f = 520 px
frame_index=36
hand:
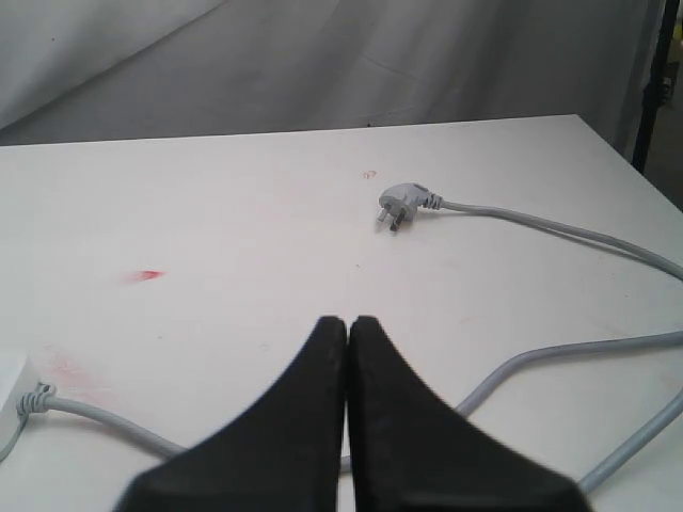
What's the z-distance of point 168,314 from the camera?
0.396 m, roughly.
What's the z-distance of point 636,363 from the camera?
Roughly 0.339 m from the viewpoint.
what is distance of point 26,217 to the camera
0.523 m.
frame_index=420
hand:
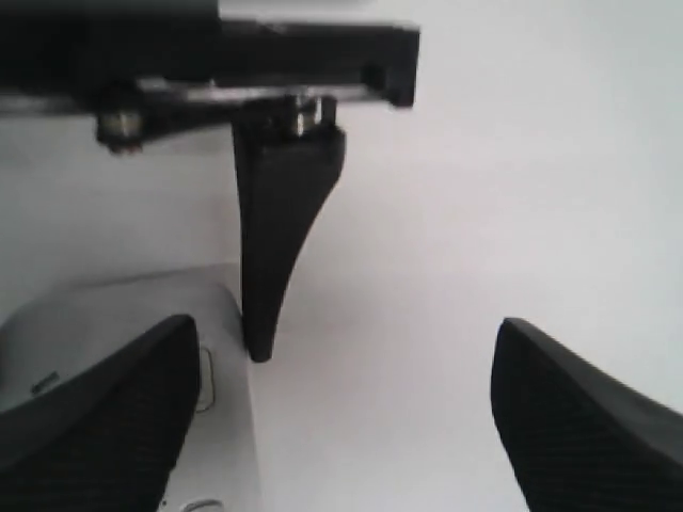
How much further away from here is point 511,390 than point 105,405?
About 0.032 m further away.
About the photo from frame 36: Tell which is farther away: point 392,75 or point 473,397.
The farther one is point 392,75.
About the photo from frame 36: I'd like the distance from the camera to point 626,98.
Maybe 0.957 m.
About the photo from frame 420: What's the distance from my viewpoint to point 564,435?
Around 0.088 m.
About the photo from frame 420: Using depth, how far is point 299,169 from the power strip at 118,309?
roughly 0.086 m
